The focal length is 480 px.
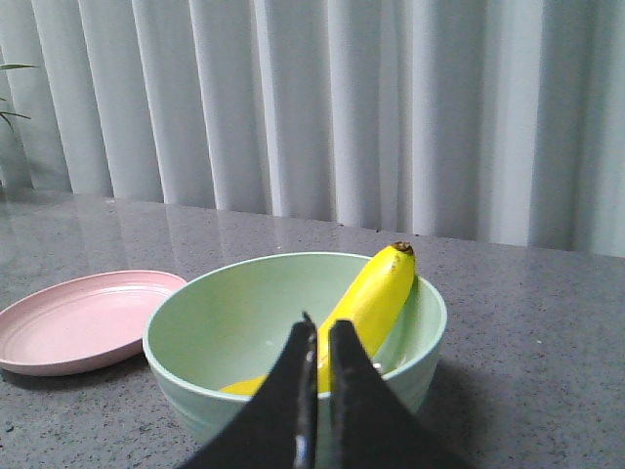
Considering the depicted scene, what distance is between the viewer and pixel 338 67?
0.726m

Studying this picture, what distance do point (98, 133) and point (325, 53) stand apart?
61.1 centimetres

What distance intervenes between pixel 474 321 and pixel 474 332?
2.2cm

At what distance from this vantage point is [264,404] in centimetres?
7.9

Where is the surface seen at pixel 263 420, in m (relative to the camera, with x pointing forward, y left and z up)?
(0.074, 0.008, -0.030)

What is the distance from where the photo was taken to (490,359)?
1.357ft

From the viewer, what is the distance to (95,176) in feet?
3.754

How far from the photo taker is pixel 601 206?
62.9cm

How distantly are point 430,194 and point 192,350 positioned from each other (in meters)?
0.471

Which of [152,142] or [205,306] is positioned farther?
[152,142]

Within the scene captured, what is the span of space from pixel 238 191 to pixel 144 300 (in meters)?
0.408

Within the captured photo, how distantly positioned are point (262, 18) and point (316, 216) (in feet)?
1.112

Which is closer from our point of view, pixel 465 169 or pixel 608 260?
pixel 608 260

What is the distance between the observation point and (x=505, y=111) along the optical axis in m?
0.644

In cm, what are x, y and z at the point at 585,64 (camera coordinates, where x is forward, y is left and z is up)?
(59.5, -33.2, 19.6)

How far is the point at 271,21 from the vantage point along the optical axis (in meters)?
0.759

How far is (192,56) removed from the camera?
0.884 metres

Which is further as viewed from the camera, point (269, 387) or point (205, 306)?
point (205, 306)

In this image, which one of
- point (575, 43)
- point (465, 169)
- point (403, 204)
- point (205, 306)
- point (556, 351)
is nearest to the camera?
point (205, 306)

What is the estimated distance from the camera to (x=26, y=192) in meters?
1.233

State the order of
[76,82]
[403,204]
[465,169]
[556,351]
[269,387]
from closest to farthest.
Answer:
[269,387] < [556,351] < [465,169] < [403,204] < [76,82]

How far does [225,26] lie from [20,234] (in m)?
0.524

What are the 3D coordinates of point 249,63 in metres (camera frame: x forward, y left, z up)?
(0.835, 0.116, 0.280)
